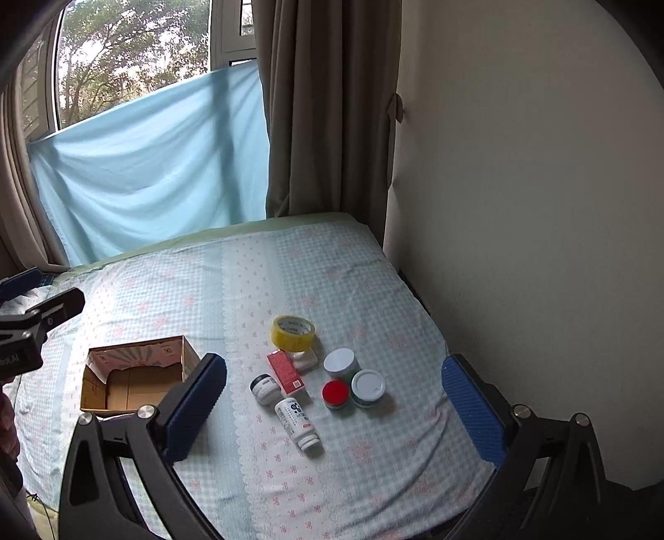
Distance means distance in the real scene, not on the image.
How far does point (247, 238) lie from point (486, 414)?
88.4 cm

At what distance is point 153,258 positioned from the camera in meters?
0.771

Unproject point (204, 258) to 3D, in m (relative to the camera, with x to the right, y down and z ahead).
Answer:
(-0.432, -0.089, 0.780)

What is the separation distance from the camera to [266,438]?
1.409 feet

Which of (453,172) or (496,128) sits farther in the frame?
(453,172)

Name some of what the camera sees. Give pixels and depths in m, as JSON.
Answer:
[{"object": "checkered bedsheet", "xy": [353, 266], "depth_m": 0.774}, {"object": "open cardboard box", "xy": [137, 381], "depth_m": 0.466}, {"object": "yellow tape roll", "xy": [292, 332], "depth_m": 0.565}]

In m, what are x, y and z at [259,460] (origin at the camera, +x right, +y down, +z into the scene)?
(-0.142, 0.339, 0.394)

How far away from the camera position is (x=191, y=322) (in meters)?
0.608

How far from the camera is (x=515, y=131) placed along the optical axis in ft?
1.203

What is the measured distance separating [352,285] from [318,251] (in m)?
0.177

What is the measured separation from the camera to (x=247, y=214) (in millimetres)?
1140

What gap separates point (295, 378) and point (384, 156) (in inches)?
31.42

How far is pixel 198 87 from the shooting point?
66.3cm

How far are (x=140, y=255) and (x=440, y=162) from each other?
3.646 feet

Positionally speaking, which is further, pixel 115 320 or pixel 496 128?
pixel 115 320

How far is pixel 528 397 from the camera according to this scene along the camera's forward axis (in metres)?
0.447

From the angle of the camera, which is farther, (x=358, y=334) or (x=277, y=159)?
(x=277, y=159)

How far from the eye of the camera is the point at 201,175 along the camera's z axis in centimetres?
92.7
